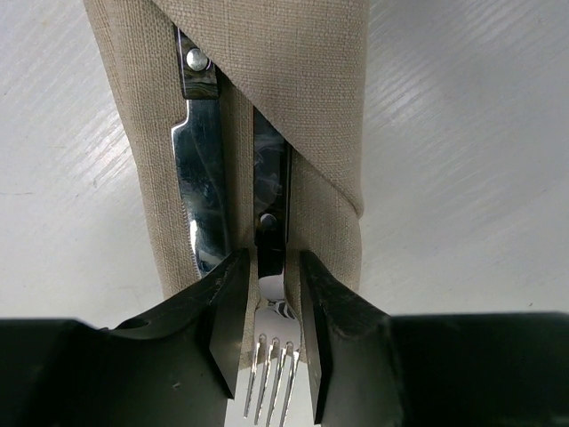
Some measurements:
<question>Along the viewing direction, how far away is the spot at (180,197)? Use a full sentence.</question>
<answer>The scene depth at the spot at (180,197) is 13.3 centimeters.</answer>
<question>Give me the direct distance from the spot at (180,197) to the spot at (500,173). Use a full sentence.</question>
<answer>The real-world distance between the spot at (180,197) and the spot at (500,173) is approximately 13.4 centimeters.</answer>
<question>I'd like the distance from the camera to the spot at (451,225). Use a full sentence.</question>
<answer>Along the camera's viewing axis, the spot at (451,225) is 16.1 centimeters out.</answer>
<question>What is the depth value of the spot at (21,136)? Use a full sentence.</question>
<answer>The camera is separated from the spot at (21,136) by 13.5 centimeters.</answer>
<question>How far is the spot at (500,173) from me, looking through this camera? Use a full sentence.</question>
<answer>The camera is separated from the spot at (500,173) by 14.9 centimeters.</answer>
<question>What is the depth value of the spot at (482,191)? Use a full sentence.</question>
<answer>The distance from the camera to the spot at (482,191) comes out to 15.3 centimeters.</answer>
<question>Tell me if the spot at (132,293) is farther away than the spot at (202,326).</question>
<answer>Yep.</answer>
